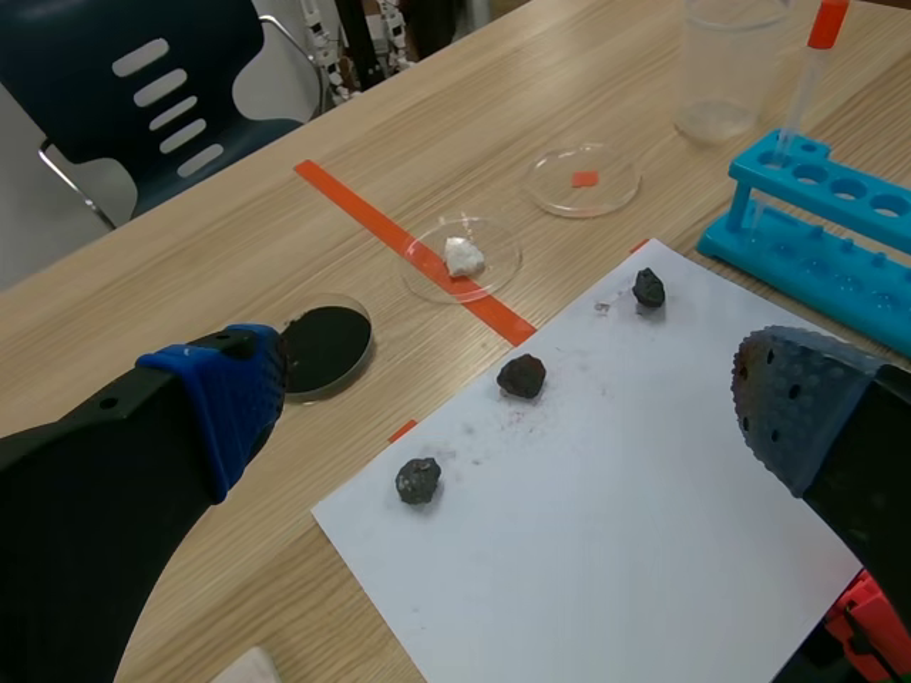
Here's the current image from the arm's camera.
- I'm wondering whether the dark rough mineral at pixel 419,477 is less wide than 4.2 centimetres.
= yes
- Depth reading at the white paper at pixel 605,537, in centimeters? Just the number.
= 28.2
